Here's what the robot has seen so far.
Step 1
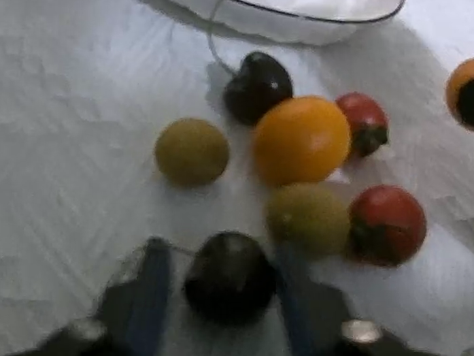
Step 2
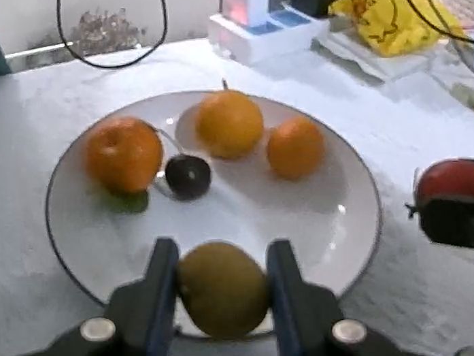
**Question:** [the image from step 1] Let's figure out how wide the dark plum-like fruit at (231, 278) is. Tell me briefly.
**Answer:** Maybe 2.5 centimeters.

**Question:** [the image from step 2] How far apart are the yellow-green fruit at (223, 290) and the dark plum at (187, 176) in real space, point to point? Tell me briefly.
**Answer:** Somewhere around 12.5 centimeters.

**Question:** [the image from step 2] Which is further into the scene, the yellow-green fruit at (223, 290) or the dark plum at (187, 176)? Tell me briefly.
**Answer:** the dark plum

